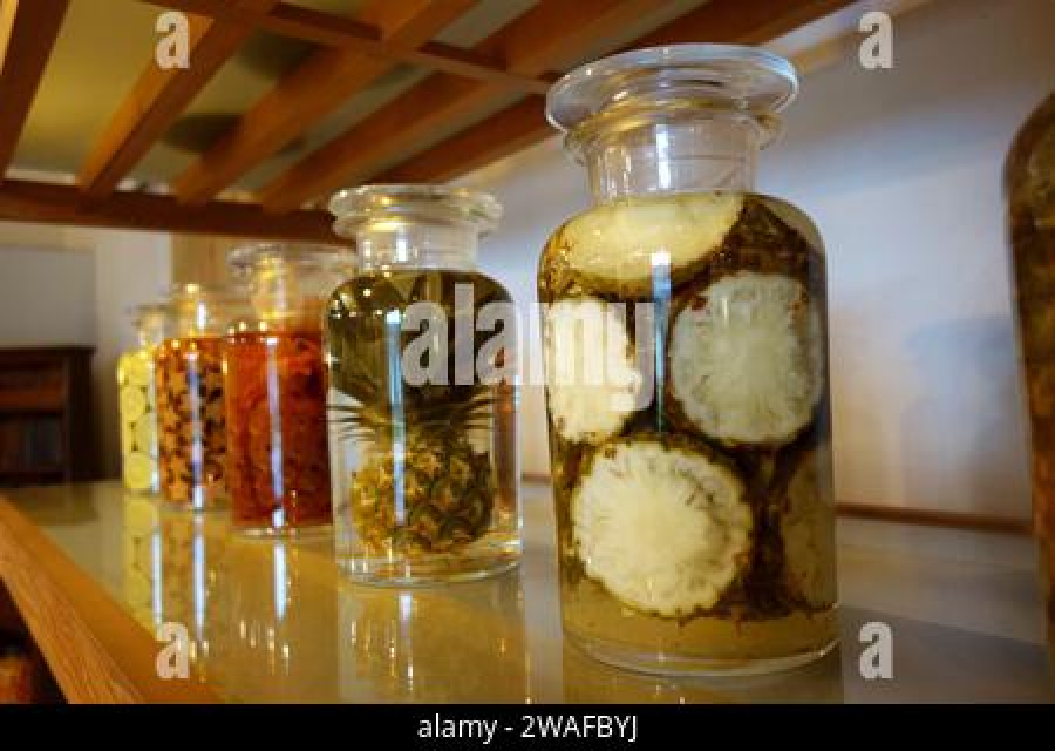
Depth of the pineapple slice at (662, 526) from the viewer, in mm? Tell me briefly.

Looks like 493 millimetres.

Is the glass jar with clear lid at (685, 374) out past 230 millimetres from the camera?

yes

what's the real distance the glass stopper lid at (674, 83) to the glass jar with clear lid at (685, 374)
(Unit: mm) Tell me briefly.

Around 147 millimetres.

Camera-to-glass stopper lid at (674, 83) range, in mm? Tell me briefly.

Somewhere near 525 millimetres.

